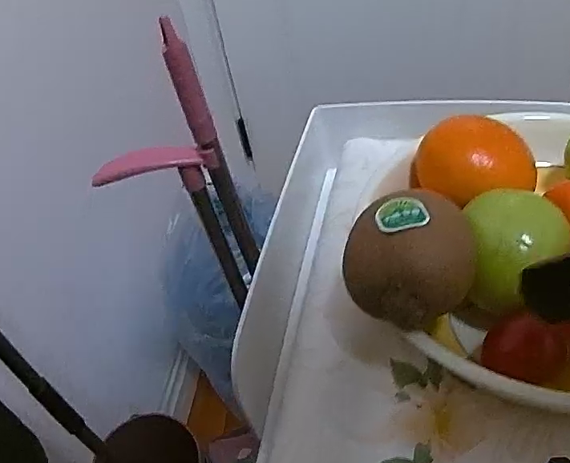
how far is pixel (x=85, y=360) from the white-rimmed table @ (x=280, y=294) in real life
My estimate is 71cm.
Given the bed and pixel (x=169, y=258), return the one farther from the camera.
No bed in view, so I can't say.
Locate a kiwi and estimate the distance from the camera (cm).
(x=410, y=260), 20cm
